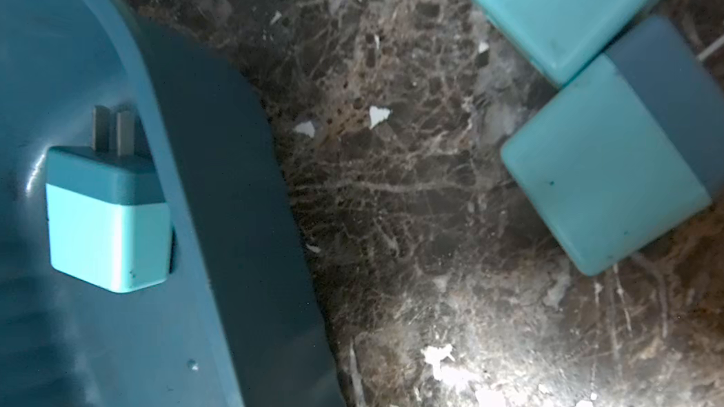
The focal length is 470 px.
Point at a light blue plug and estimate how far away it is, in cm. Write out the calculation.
Location: (111, 227)
Edges: (101, 108), (114, 292)
Span in pixels = √((114 - 101)² + (292 - 108)²) = 184 px
True span ≈ 6.5 cm
Distance = focal length × true span / span in pixels = 470 × 6.5 / 184 = 16.6 cm
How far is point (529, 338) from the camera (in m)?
0.151
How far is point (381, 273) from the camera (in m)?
0.166
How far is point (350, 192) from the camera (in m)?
0.165
